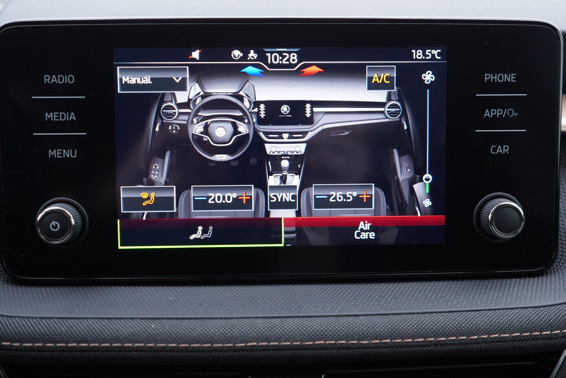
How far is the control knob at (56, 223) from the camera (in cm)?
29.2
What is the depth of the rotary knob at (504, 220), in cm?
30.0
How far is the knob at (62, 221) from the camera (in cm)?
29.2
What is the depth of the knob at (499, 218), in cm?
30.0
